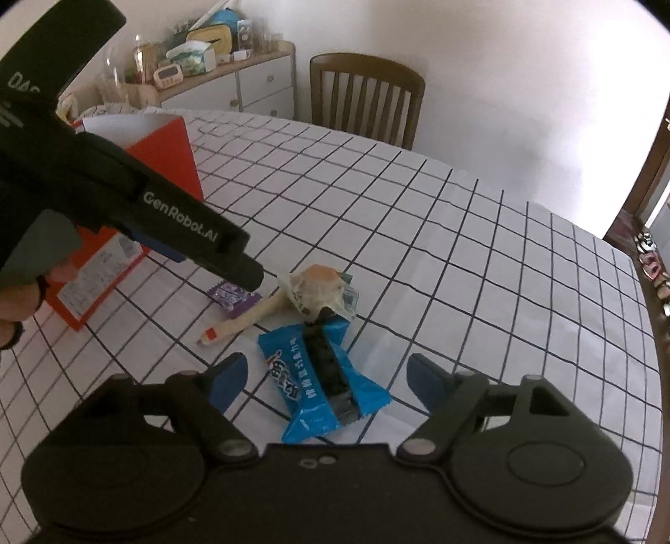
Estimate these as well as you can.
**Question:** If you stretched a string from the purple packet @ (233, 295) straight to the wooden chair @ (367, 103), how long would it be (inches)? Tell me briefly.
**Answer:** Roughly 36.5 inches in a straight line.

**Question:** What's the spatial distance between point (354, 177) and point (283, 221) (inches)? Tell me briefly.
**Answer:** Somewhere around 4.3 inches.

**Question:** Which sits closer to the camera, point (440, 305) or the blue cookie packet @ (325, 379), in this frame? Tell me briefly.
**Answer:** The blue cookie packet @ (325, 379) is closer.

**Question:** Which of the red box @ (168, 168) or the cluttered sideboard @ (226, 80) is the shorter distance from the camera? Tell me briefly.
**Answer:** The red box, it seems.

